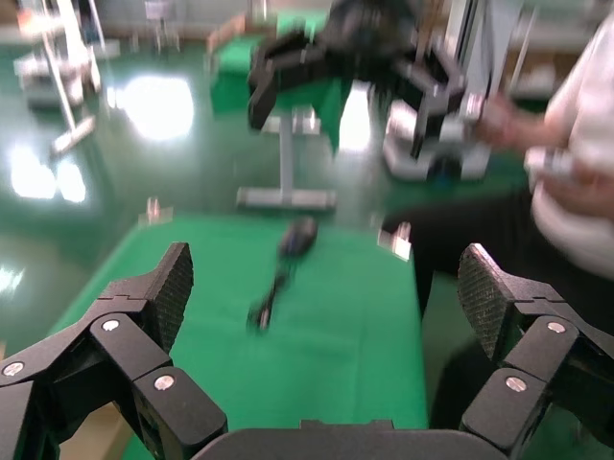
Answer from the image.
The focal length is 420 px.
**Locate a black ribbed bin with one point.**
The camera can't see the black ribbed bin from here.

